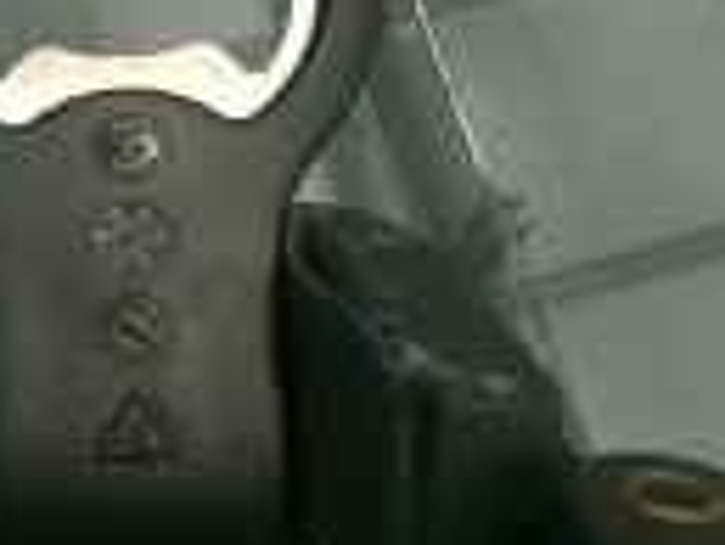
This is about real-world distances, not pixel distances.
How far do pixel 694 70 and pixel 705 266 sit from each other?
3.1 centimetres

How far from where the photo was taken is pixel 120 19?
0.629ft

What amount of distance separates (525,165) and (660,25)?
3.0 cm

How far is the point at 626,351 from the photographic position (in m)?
0.184

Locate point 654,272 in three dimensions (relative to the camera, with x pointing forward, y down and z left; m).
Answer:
(0.189, 0.000, -0.039)

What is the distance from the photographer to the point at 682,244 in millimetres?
190

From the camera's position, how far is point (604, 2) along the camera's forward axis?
0.202 m

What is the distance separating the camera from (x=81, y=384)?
0.273ft

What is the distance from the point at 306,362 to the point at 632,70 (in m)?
0.124

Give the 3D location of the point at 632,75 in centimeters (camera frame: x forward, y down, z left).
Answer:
(19.8, -2.9, -3.8)

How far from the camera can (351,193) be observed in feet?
0.613

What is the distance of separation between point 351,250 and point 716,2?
0.129 m

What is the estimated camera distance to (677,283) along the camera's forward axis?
0.617 ft

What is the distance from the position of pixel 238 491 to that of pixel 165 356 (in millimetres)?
11

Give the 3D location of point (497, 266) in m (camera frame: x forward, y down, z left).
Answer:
(0.164, -0.001, -0.016)

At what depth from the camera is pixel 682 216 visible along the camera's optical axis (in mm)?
192

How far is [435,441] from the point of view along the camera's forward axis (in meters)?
0.074
